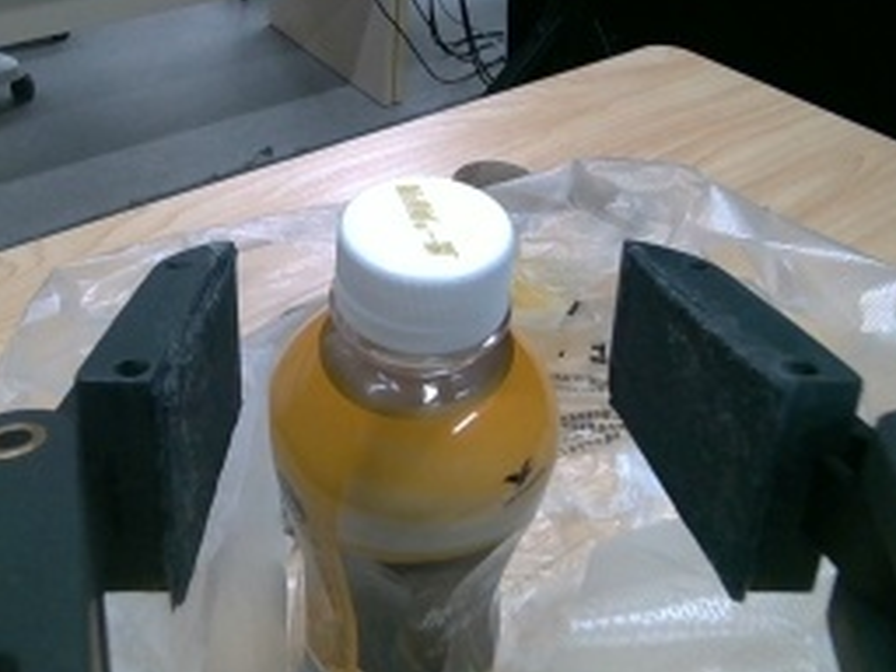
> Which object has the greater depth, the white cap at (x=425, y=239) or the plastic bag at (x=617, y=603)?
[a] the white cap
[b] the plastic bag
b
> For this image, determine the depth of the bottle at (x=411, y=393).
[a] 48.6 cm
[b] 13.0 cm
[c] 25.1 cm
b
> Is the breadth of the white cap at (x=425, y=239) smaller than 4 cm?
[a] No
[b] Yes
b
